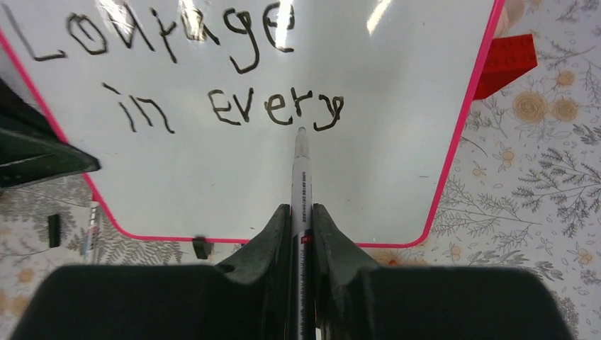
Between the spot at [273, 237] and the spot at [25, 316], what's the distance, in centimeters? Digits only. 7.1
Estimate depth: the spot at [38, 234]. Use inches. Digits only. 15.8
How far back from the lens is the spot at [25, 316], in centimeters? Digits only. 3.1
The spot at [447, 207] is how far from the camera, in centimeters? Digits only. 36.7
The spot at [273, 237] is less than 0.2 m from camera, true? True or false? True
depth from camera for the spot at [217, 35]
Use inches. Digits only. 8.3
